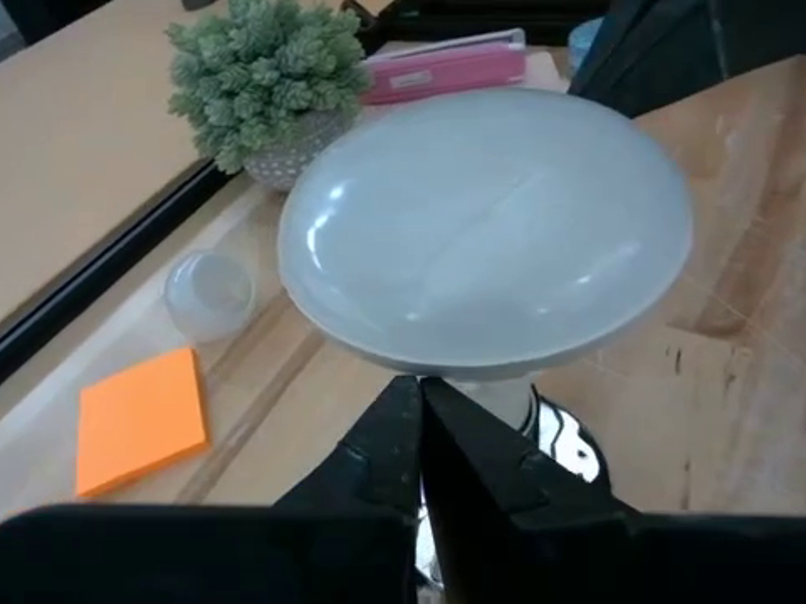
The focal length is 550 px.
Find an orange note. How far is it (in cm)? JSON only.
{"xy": [140, 408], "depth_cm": 31.9}
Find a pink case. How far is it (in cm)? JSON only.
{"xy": [479, 61], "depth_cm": 45.3}
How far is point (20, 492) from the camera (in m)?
0.308
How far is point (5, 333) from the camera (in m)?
0.387
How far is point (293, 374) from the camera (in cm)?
31.8
